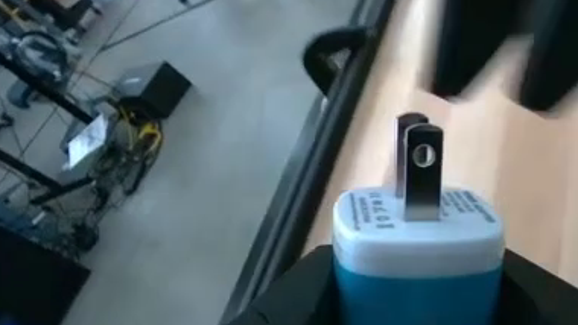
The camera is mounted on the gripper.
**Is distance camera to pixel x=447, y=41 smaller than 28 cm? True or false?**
True

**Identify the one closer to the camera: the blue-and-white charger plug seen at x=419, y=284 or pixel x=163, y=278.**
For the blue-and-white charger plug seen at x=419, y=284 versus pixel x=163, y=278, closer to the camera is the blue-and-white charger plug seen at x=419, y=284.

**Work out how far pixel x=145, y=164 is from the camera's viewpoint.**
The camera is separated from pixel x=145, y=164 by 296.8 cm.

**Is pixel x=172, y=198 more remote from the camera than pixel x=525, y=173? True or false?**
True

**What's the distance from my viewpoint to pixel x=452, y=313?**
The camera sees pixel x=452, y=313 at a depth of 7.4 cm.

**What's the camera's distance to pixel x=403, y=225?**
Pixel x=403, y=225 has a depth from the camera of 7.8 cm.

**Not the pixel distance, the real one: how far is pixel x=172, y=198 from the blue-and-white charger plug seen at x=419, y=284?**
The vector from pixel x=172, y=198 to the blue-and-white charger plug seen at x=419, y=284 has a length of 254.2 cm.

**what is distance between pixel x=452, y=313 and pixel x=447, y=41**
A string stretched from pixel x=452, y=313 to pixel x=447, y=41 would measure 9.2 cm.

